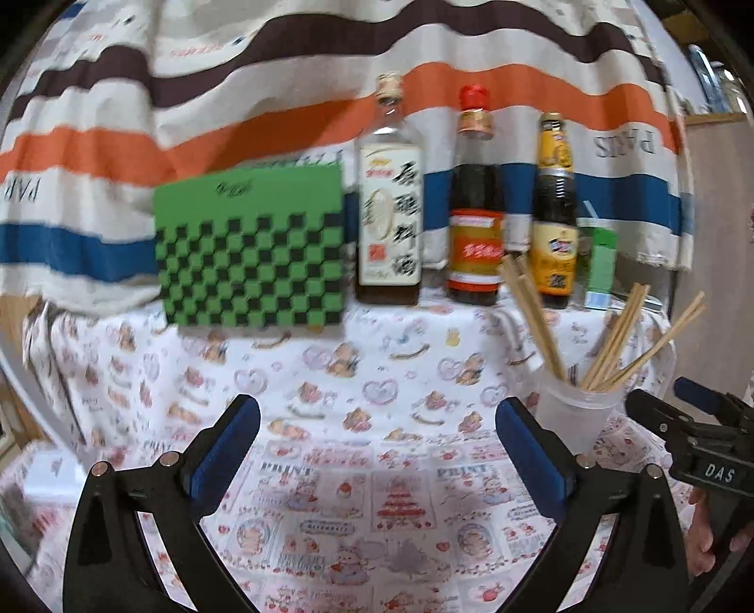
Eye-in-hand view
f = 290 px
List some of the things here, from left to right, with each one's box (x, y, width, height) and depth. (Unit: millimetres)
green checkered board: [155, 166, 188, 160], 213 mm
clear glass bottle: [355, 73, 69, 232], 248 mm
red-capped sauce bottle: [448, 85, 57, 221], 274 mm
yellow-labeled sauce bottle: [530, 112, 48, 196], 281 mm
clear plastic cup: [534, 366, 89, 89], 205 mm
green drink carton: [574, 226, 43, 84], 284 mm
wooden chopstick: [581, 283, 59, 107], 246 mm

